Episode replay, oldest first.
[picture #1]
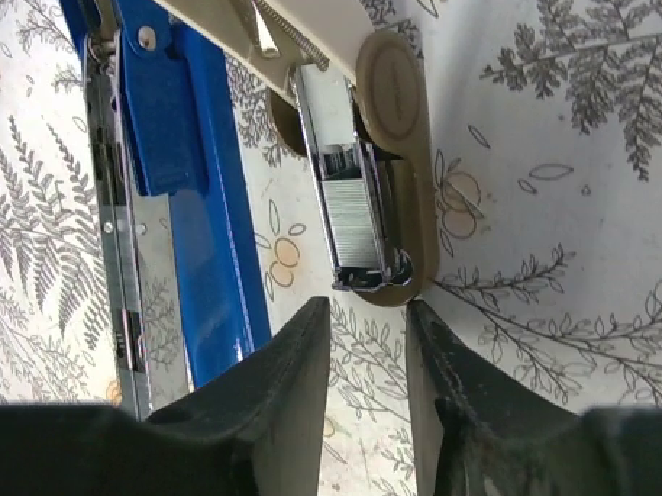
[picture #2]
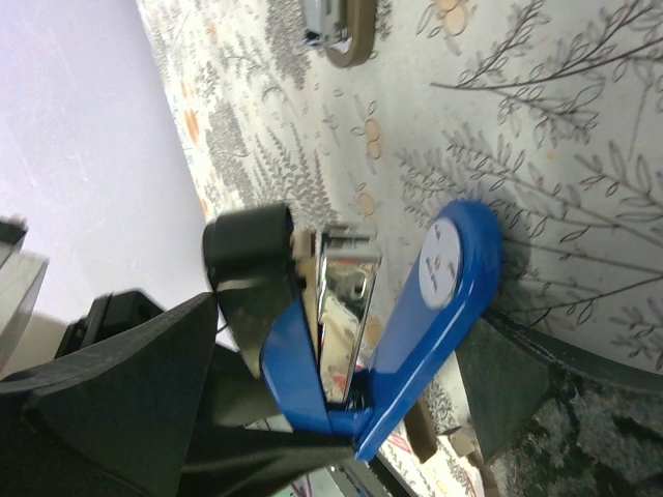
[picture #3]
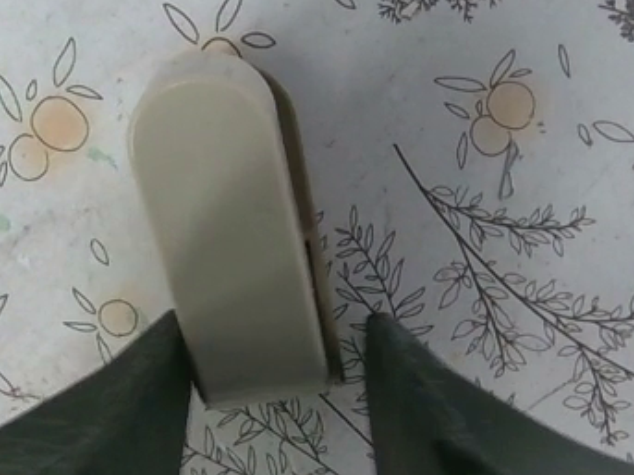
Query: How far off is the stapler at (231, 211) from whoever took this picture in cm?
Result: 10.6cm
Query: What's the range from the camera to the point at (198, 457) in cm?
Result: 15.5cm
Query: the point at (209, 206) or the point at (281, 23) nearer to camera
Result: the point at (209, 206)
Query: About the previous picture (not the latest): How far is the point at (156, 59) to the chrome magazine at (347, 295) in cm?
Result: 58.2cm
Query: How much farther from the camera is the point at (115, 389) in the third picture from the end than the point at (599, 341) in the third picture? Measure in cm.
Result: 10.6cm
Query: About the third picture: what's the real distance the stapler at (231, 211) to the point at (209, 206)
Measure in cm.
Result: 0.3cm
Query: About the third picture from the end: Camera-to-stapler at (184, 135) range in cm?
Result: 16.4cm
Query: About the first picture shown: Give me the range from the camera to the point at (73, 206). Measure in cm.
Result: 23.8cm
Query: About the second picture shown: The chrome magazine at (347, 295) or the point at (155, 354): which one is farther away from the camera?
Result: the chrome magazine at (347, 295)
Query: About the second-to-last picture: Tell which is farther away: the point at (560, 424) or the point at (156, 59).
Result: the point at (156, 59)
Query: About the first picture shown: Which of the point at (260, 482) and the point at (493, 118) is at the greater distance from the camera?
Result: the point at (493, 118)
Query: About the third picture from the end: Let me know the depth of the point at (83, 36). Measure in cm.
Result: 15.8cm
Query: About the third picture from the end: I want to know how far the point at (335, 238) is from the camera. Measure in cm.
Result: 13.8cm
